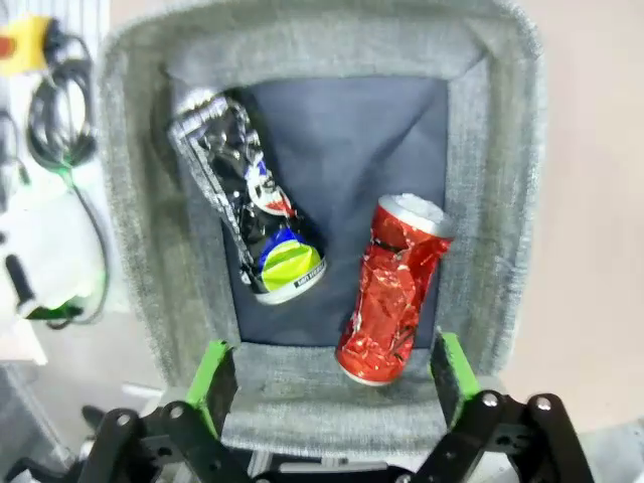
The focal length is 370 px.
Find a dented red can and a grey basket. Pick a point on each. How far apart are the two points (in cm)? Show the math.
Dented red can: pixel (392, 292), depth ~ 21.0 cm
Grey basket: pixel (495, 192), depth ~ 20.3 cm
Difference across the image ~ 8.7 cm
Depth difference = 21.0 - 20.3 = 0.7 cm
Straight-line distance = sqrt(difference across the image**2 + depth difference**2) = sqrt(8.7**2 + 0.7**2) = 8.7 cm
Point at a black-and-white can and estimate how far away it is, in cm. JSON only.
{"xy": [253, 222], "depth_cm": 22.3}
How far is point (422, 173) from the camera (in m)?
0.229
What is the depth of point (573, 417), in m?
0.305
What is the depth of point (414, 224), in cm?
18.9
